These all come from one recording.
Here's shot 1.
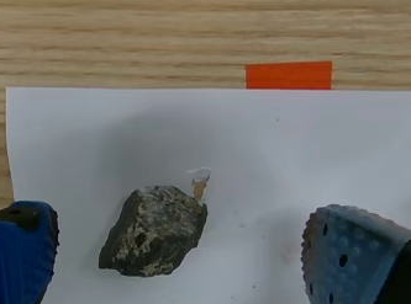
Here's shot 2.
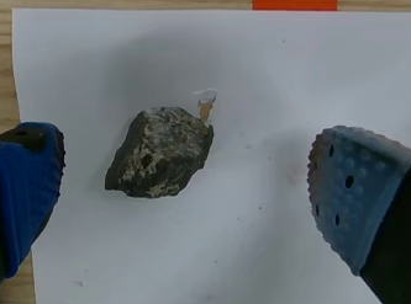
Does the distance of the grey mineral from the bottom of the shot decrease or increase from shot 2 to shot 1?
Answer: Decrease
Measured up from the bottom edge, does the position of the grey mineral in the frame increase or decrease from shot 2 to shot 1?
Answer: Decrease
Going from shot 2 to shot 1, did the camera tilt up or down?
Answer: Up
